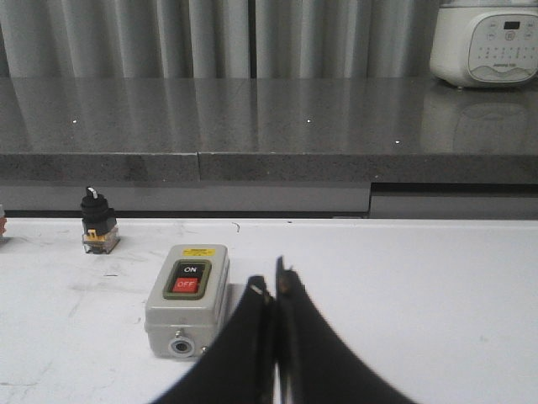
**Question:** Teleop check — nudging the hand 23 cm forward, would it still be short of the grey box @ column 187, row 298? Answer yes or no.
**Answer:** no

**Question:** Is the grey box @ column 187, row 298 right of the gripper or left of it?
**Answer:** left

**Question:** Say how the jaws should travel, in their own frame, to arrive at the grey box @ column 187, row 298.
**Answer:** 6.7 cm left, 12.3 cm down and 17.9 cm forward

